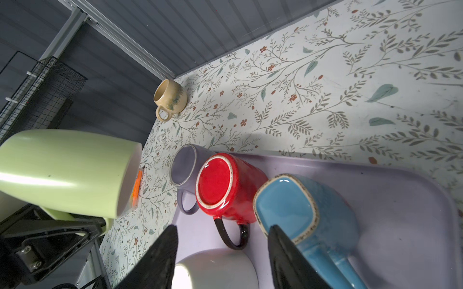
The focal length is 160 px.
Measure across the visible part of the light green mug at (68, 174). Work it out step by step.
Physical span ≈ 10.2 cm
Endpoints: (59, 219), (77, 131)
Span in pixels = √((77 - 59)² + (219 - 131)²) = 90 px
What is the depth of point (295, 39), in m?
0.347
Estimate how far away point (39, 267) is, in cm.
17.5
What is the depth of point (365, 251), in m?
0.164
